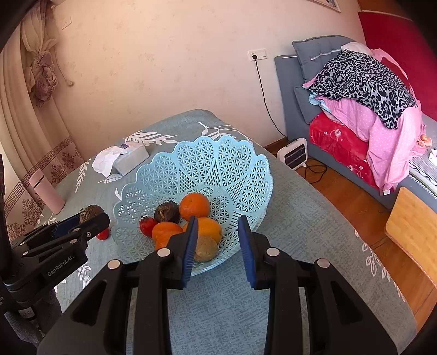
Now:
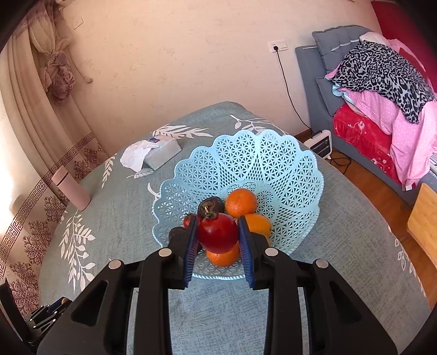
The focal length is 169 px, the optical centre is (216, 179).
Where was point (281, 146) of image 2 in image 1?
[238, 152]
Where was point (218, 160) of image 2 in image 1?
[178, 166]
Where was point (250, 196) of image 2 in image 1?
[202, 200]
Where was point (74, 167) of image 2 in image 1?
[52, 171]
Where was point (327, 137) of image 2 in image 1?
[302, 145]
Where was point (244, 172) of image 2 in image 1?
[203, 177]
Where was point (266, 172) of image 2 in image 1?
[224, 178]
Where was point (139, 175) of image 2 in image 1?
[109, 181]
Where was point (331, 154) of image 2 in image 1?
[306, 162]
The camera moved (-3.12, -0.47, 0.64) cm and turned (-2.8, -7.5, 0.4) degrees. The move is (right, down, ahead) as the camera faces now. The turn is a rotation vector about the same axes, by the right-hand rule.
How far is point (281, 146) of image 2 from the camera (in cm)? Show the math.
Same point in image 1: (238, 152)
Lens distortion: too large to triangulate
Depth ~ 22.4 cm
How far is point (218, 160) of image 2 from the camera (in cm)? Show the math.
Same point in image 1: (178, 166)
Lens distortion: small
Corrected for the turn = (178, 166) rotated by (2.8, 7.5, -0.4) degrees = (200, 158)
Parallax in x = 200 - 218 = -18 px
Pixels from centre = 200 - 216 = -16 px
Depth = (focal length * move right - pixels from centre * move ahead) / parallax = (169 * (-3.12) - (-16) * 0.64) / (-18) = (-527.28 - (-10.24)) / (-18) = -517.04 / (-18) = 28.7 cm
